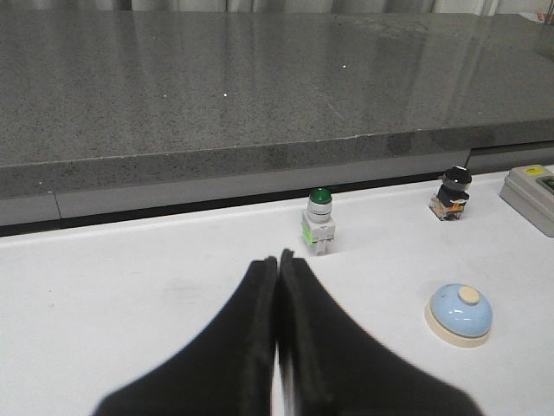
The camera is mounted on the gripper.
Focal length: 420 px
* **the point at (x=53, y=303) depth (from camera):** 0.426 m
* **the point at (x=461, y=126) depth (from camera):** 0.595 m
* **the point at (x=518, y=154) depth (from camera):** 0.681 m
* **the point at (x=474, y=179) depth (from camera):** 0.659 m
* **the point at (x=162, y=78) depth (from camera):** 0.674 m
